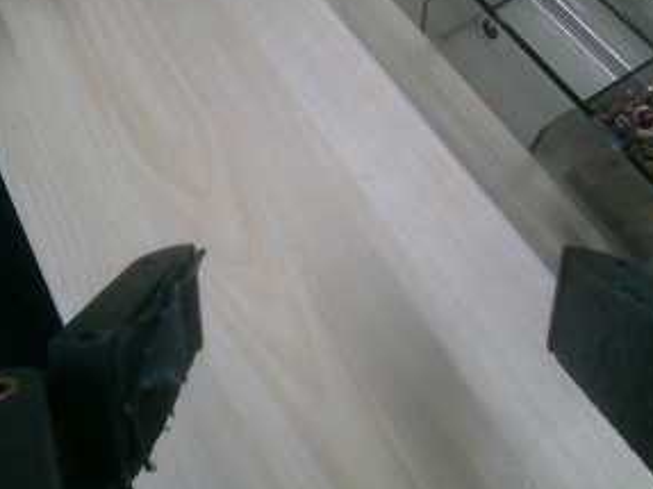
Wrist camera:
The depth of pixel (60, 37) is 20.3 cm.
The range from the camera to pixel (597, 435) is 14.4 cm.
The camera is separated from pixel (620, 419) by 7.9 cm.
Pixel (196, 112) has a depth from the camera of 18.7 cm.
